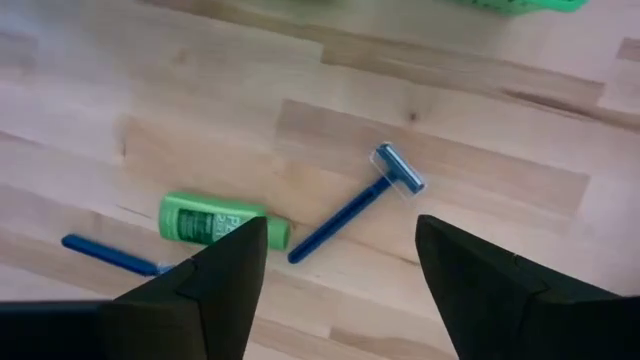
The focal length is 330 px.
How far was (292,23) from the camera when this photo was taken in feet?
0.762

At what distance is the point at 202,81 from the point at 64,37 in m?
0.125

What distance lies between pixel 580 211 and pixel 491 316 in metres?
0.207

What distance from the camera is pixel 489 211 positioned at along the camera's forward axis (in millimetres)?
230

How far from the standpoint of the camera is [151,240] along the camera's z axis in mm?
279

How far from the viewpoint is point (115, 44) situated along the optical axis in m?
0.256

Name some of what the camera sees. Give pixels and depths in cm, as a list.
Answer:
- green bottle (215, 220): 23.8 cm
- blue razor (350, 216): 24.0 cm

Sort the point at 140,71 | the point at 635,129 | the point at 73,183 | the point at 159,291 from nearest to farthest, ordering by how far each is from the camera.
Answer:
1. the point at 159,291
2. the point at 635,129
3. the point at 140,71
4. the point at 73,183

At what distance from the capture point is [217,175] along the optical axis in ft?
0.850

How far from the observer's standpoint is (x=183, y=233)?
0.243 m

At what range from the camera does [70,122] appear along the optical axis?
0.274 meters

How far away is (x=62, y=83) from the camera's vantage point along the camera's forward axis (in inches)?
10.59

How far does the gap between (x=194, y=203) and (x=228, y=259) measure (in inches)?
7.26

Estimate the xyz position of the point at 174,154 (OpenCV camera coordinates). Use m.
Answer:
(-0.116, -0.020, 0.263)

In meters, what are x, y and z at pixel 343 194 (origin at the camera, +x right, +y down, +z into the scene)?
(0.019, 0.012, 0.245)

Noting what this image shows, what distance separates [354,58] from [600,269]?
0.225 m

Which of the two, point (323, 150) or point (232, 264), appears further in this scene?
point (323, 150)

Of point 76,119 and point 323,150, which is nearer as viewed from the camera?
point 323,150
